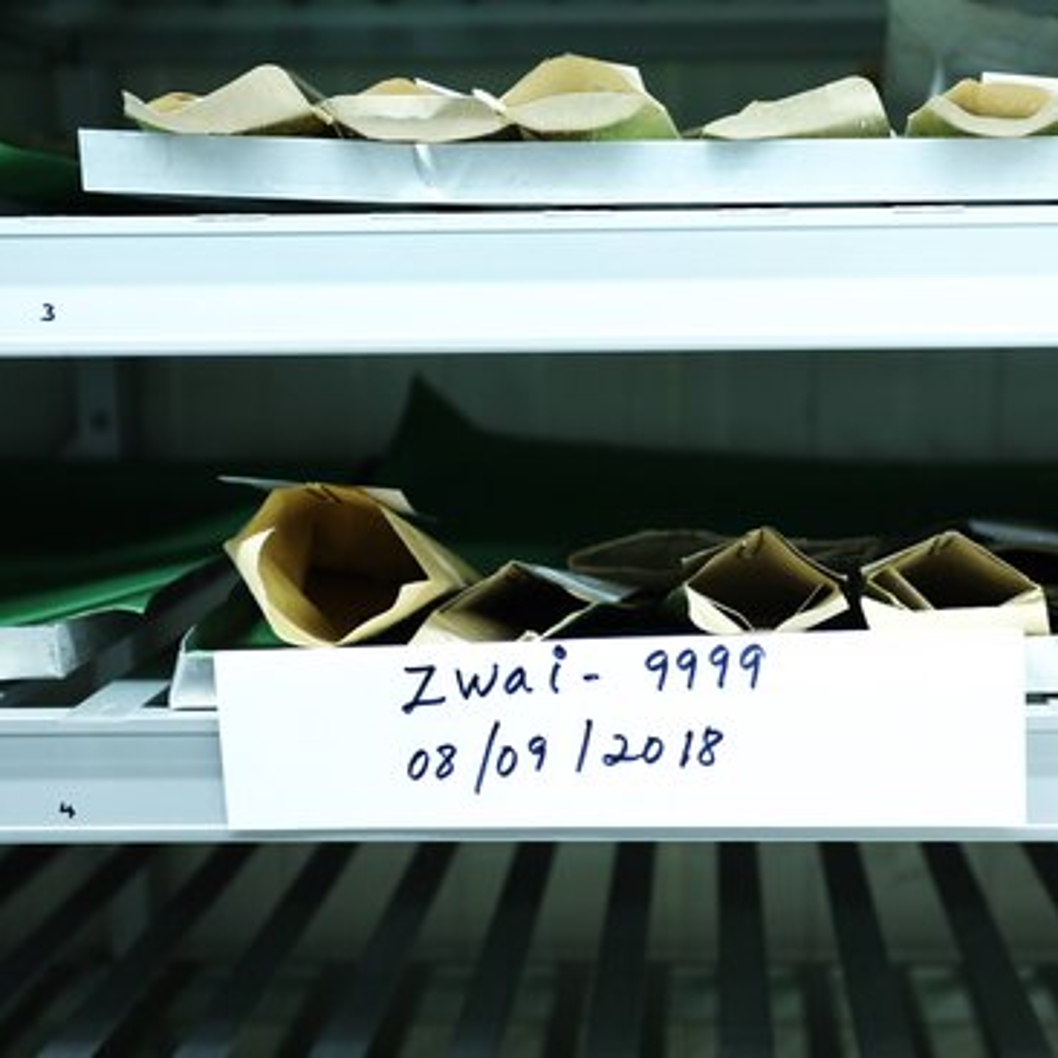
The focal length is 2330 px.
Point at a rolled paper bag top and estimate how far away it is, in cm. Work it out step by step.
Position in the image: (342, 565)
Endpoints: (229, 553), (475, 576)
Apparent size = sqrt((475 - 229)^2 + (576 - 553)^2) = 247 px
Actual size ≈ 7.3 cm
Depth = focal length * actual size / apparent size = 2330 * 7.3 / 247 = 68.9 cm
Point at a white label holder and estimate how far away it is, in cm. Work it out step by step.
Position in the image: (628, 735)
Endpoints: (224, 741), (1021, 729)
Apparent size = sqrt((1021 - 224)^2 + (741 - 729)^2) = 797 px
Actual size ≈ 20.8 cm
Depth = focal length * actual size / apparent size = 2330 * 20.8 / 797 = 60.8 cm
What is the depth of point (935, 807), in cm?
60.6
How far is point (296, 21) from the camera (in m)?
0.918
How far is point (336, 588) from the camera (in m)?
0.707
